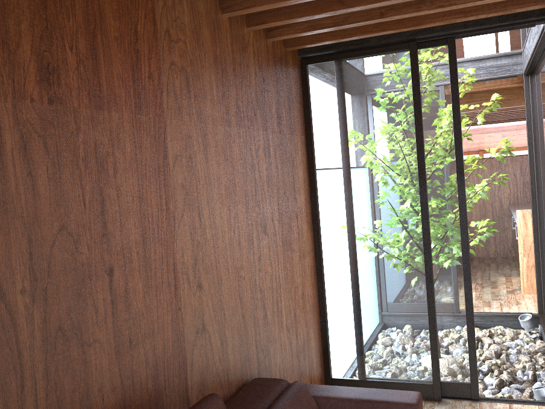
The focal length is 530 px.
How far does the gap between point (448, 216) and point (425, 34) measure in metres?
1.13

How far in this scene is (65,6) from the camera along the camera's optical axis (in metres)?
1.59

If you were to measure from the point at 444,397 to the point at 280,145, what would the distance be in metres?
1.93

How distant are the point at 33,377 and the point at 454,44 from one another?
114 inches

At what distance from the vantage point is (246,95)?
108 inches

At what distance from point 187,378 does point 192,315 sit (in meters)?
0.24

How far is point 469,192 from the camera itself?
4.15m

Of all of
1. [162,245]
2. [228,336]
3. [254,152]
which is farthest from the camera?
[254,152]

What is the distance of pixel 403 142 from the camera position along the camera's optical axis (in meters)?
3.36

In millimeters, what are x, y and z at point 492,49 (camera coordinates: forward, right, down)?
(5007, 2099, -1473)

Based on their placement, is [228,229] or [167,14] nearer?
[167,14]

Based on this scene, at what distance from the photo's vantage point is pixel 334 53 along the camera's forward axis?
351 cm

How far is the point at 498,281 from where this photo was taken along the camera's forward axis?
6.55 m

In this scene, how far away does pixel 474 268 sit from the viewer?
295 inches

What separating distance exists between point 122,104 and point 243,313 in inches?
47.3

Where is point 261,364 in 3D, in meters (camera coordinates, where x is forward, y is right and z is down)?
(2.73, -0.05, 0.81)

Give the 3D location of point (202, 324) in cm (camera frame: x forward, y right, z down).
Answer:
(222, -29, 49)

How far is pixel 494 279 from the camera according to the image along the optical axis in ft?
22.0

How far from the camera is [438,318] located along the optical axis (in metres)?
3.41

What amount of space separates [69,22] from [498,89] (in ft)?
18.5

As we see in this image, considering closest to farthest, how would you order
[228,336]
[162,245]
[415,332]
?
[162,245] → [228,336] → [415,332]

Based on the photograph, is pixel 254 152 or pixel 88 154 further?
pixel 254 152

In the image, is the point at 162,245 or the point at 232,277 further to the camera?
the point at 232,277
